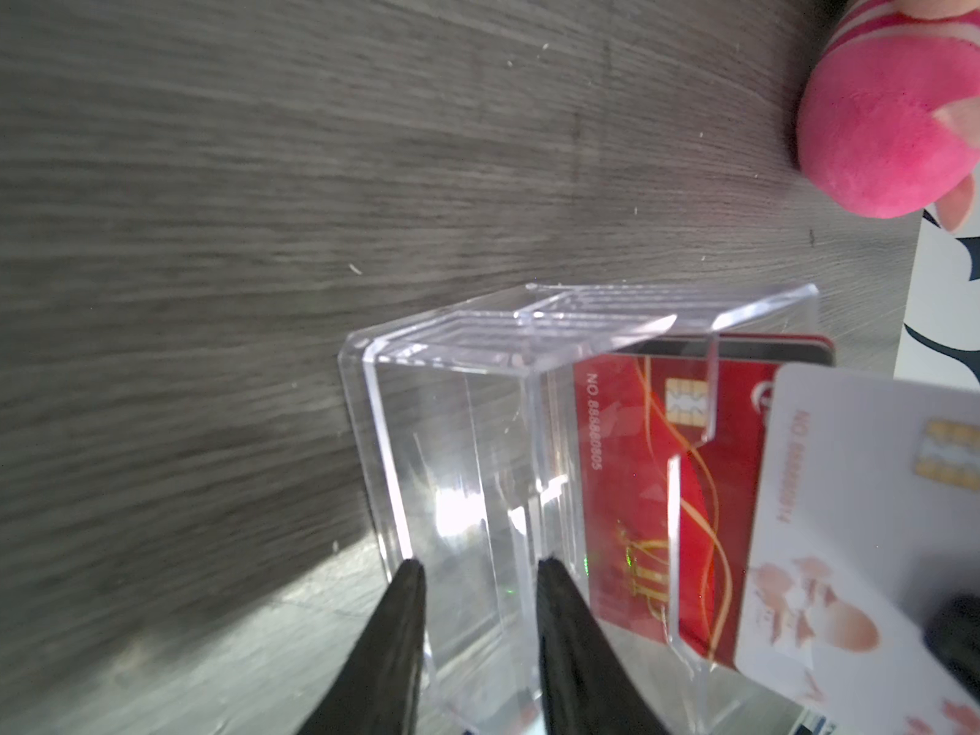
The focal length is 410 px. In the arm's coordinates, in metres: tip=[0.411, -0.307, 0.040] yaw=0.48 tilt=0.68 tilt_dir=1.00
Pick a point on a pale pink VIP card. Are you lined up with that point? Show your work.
Pale pink VIP card: at (904, 498)
Spot straight below the gripper: (419, 542)
Gap right in the image ≈ 0.063 m
Gap up in the image ≈ 0.027 m
Image right, in the arm's axes = (cos(yaw), sin(yaw)) = (cos(0.48), sin(0.48)) = (0.887, 0.462)
Image up, in the arm's axes = (-sin(yaw), cos(yaw)) = (-0.462, 0.887)
Move = gap right × image right + gap up × image up = 0.063 × (0.887, 0.462) + 0.027 × (-0.462, 0.887) = (0.043, 0.053) m
New position = tip + move = (0.411, -0.307) + (0.043, 0.053) = (0.454, -0.254) m
Length of the move = √(0.043² + 0.053²) = 0.068 m
Lined up (within 0.02 m)? 0.068 ≥ 0.02, so no
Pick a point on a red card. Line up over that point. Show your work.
Red card: at (639, 394)
Spot straight below the gripper: (419, 542)
Gap right in the image ≈ 0.044 m
Gap up in the image ≈ 0.040 m
Image right, in the arm's axes = (cos(yaw), sin(yaw)) = (cos(0.48), sin(0.48)) = (0.887, 0.462)
Image up, in the arm's axes = (-sin(yaw), cos(yaw)) = (-0.462, 0.887)
Move = gap right × image right + gap up × image up = 0.044 × (0.887, 0.462) + 0.040 × (-0.462, 0.887) = (0.021, 0.056) m
New position = tip + move = (0.411, -0.307) + (0.021, 0.056) = (0.432, -0.251) m
Length of the move = √(0.021² + 0.056²) = 0.060 m
Lined up before moving (within 0.02 m)? 0.060 ≥ 0.02, so no
